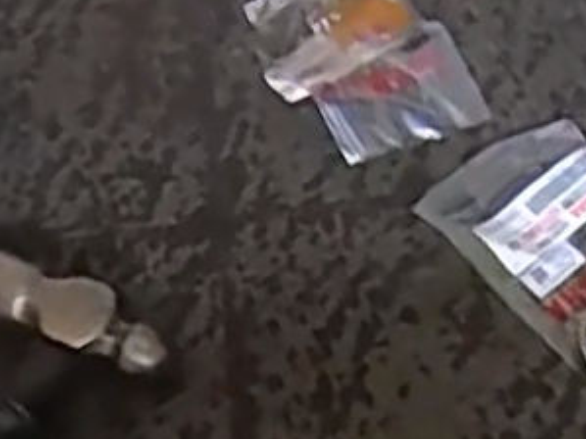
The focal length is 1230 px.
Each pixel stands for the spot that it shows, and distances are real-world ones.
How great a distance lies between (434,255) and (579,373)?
9.5cm

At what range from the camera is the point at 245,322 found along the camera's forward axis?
1.997 feet

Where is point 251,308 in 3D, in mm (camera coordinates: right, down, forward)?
(-20, 44, 612)

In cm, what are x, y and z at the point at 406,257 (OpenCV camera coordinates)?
(5.8, 1.9, 61.9)

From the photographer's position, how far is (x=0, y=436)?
555 mm

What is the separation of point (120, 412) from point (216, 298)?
76 millimetres

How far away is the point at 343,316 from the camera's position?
1.983 ft

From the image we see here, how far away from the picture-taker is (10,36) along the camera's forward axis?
0.73 meters

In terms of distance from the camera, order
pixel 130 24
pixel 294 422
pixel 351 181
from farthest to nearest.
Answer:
pixel 130 24, pixel 351 181, pixel 294 422

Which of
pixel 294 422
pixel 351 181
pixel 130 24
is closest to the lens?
pixel 294 422

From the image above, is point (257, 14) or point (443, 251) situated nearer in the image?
point (443, 251)

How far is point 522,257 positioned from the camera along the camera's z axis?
0.60m

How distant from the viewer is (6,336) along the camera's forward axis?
61.8cm

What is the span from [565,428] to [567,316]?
5.7 centimetres

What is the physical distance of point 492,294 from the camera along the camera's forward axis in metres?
0.60

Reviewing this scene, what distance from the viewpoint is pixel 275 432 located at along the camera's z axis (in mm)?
576

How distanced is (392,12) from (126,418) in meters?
0.28

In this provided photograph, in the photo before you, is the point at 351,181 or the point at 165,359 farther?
the point at 351,181

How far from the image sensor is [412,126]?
65.6cm

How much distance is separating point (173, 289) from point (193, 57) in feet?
0.49

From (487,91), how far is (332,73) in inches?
3.36

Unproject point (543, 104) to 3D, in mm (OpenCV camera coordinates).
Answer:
(137, -63, 663)

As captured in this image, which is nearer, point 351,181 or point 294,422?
point 294,422
